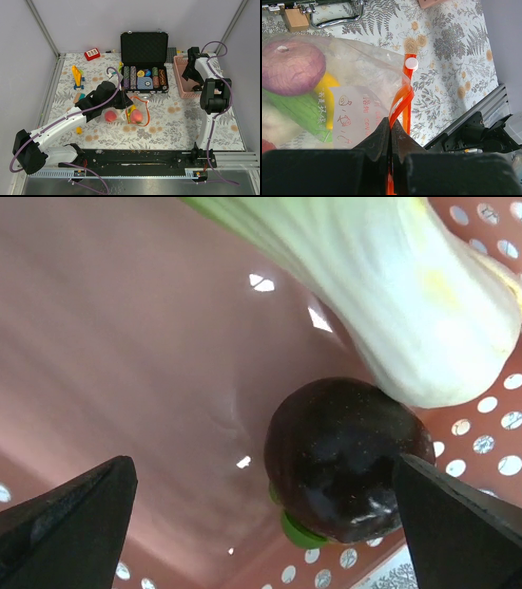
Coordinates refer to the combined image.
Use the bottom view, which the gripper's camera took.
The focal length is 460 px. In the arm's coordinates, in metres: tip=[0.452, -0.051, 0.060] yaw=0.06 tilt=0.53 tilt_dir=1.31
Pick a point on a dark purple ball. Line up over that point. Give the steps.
Dark purple ball: pixel (347, 459)
Going straight down, the gripper lands at: (242, 407)
Error right in the image ≈ 0.029 m
Error up in the image ≈ -0.002 m
Image right, in the arm's axes = (cos(yaw), sin(yaw)) = (cos(0.06), sin(0.06)) = (0.998, 0.060)
Image up, in the arm's axes = (-sin(yaw), cos(yaw)) = (-0.060, 0.998)
Move = error right * image right + error up * image up = 0.029 * (0.998, 0.060) + (-0.002) * (-0.060, 0.998) = (0.029, 0.000) m
New position = tip + move = (0.452, -0.051) + (0.029, 0.000) = (0.481, -0.051) m
Distance to move = sqrt(0.029^2 + 0.000^2) = 0.029 m
Lined up before moving (within 0.02 m)? 0.029 >= 0.02, so no
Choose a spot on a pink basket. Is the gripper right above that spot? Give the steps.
Pink basket: pixel (26, 310)
Going straight down, the gripper lands at: (242, 407)
Error right in the image ≈ -0.079 m
Error up in the image ≈ 0.046 m
Image right, in the arm's axes = (cos(yaw), sin(yaw)) = (cos(0.06), sin(0.06)) = (0.998, 0.060)
Image up, in the arm's axes = (-sin(yaw), cos(yaw)) = (-0.060, 0.998)
Move = error right * image right + error up * image up = -0.079 * (0.998, 0.060) + 0.046 * (-0.060, 0.998) = (-0.082, 0.041) m
New position = tip + move = (0.452, -0.051) + (-0.082, 0.041) = (0.370, -0.010) m
Distance to move = sqrt((-0.082)^2 + 0.041^2) = 0.092 m
Lined up (within 0.02 m)? 0.092 >= 0.02, so no
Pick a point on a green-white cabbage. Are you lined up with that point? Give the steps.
Green-white cabbage: pixel (384, 269)
Going straight down, the gripper lands at: (242, 407)
Error right in the image ≈ 0.035 m
Error up in the image ≈ 0.062 m
Image right, in the arm's axes = (cos(yaw), sin(yaw)) = (cos(0.06), sin(0.06)) = (0.998, 0.060)
Image up, in the arm's axes = (-sin(yaw), cos(yaw)) = (-0.060, 0.998)
Move = error right * image right + error up * image up = 0.035 * (0.998, 0.060) + 0.062 * (-0.060, 0.998) = (0.031, 0.064) m
New position = tip + move = (0.452, -0.051) + (0.031, 0.064) = (0.483, 0.013) m
Distance to move = sqrt(0.031^2 + 0.064^2) = 0.071 m
Lined up (within 0.02 m)? 0.071 >= 0.02, so no
